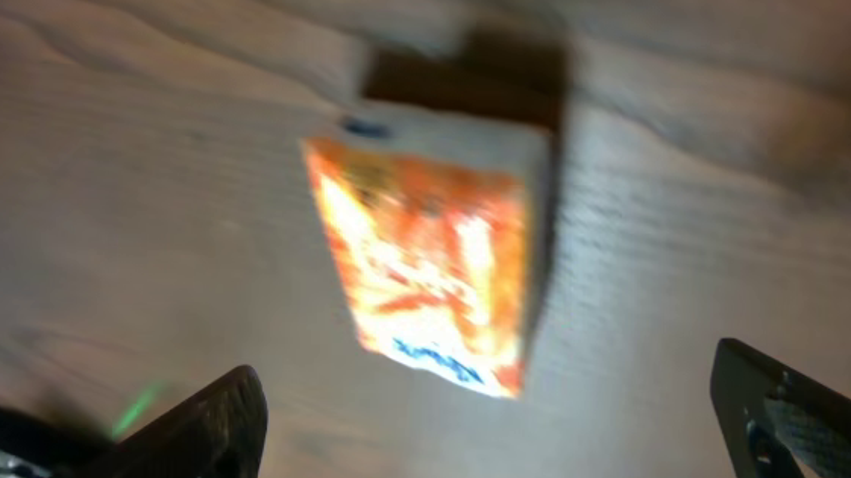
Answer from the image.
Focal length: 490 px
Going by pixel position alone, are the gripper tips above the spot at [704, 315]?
No.
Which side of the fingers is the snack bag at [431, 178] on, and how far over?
Left: 0.8 cm.
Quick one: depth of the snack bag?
9.7 cm.
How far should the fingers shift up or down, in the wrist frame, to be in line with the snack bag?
Up: 3.7 cm.
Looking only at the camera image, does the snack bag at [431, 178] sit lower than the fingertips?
No.
